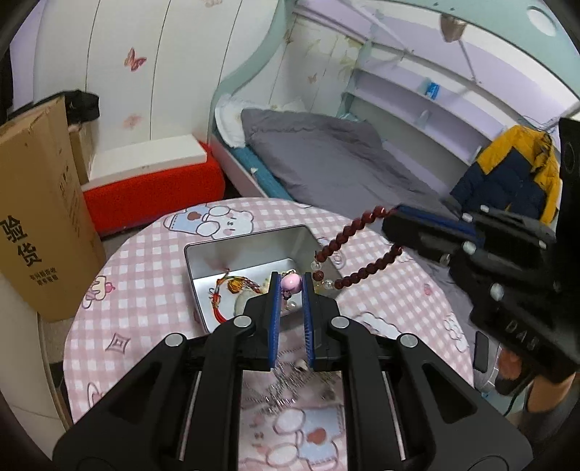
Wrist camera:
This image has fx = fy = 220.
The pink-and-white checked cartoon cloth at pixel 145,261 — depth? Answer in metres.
0.235 metres, roughly.

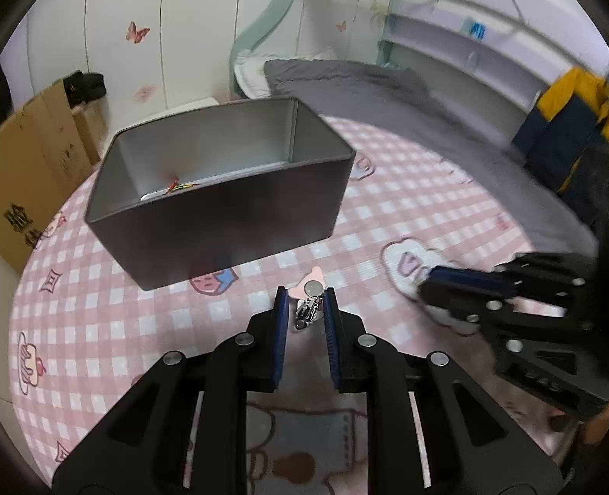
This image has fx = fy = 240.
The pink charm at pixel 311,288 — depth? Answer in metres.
0.137 metres, roughly.

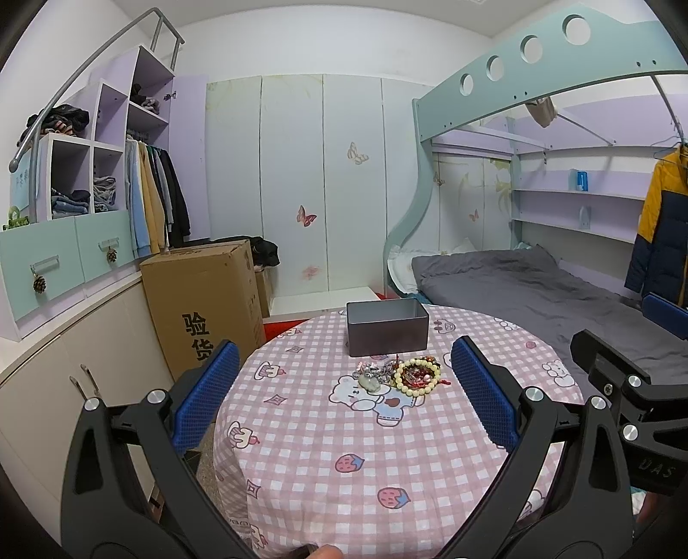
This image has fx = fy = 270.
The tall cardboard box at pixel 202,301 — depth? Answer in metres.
0.901 metres, roughly.

